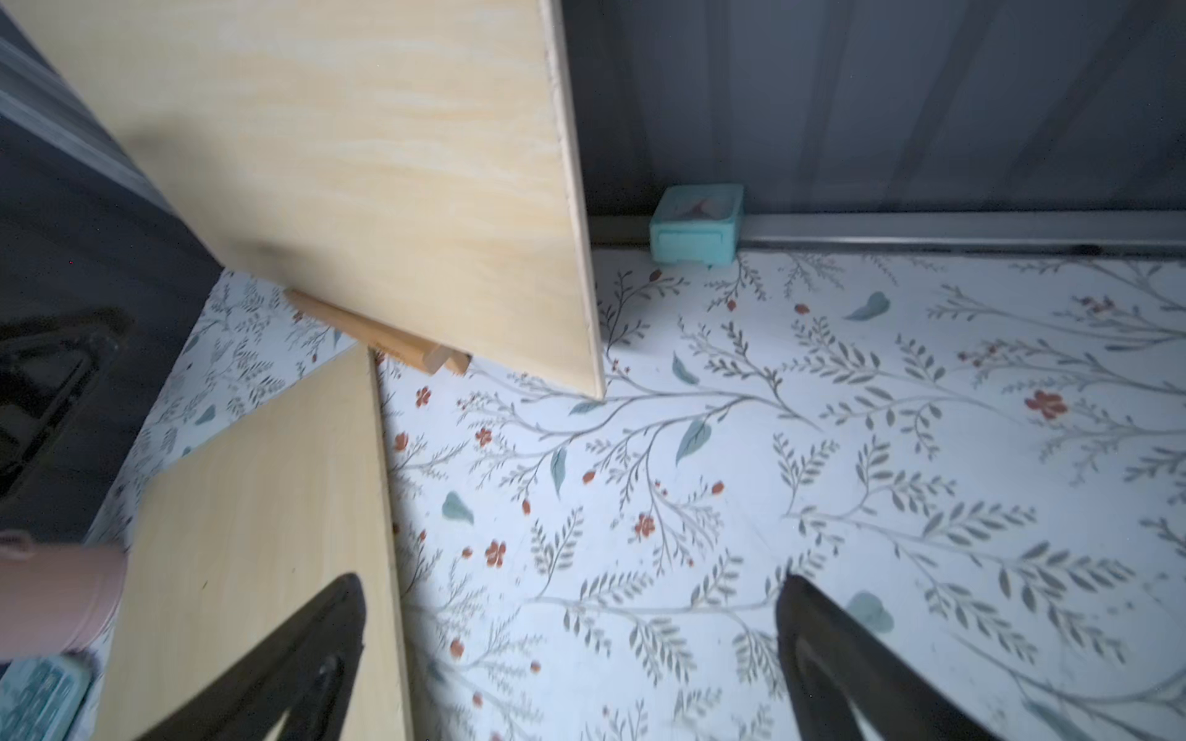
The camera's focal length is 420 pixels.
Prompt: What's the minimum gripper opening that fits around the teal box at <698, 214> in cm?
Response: 6.0 centimetres

